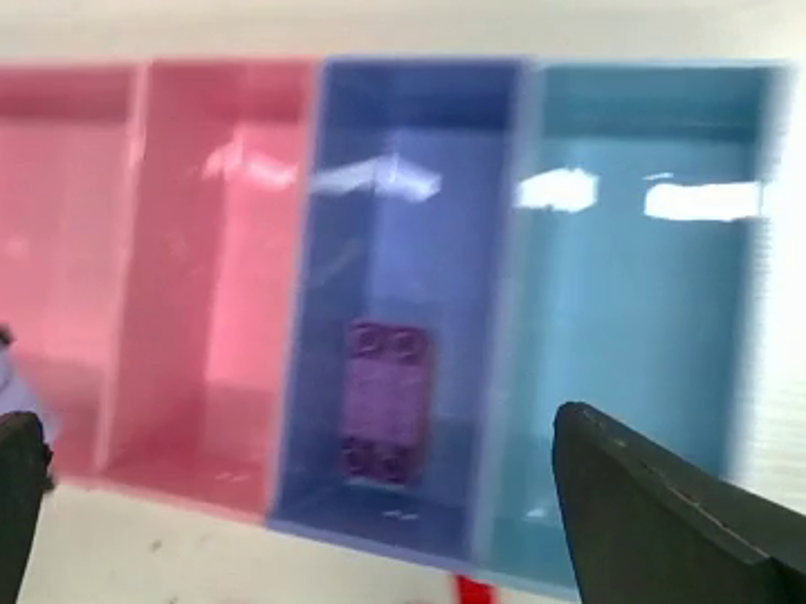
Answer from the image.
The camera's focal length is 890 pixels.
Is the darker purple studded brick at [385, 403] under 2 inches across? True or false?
true
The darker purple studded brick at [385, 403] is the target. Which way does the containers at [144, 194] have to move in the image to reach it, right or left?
right
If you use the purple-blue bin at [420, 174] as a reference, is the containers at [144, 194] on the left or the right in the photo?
left
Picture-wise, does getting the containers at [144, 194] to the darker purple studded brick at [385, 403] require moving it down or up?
down
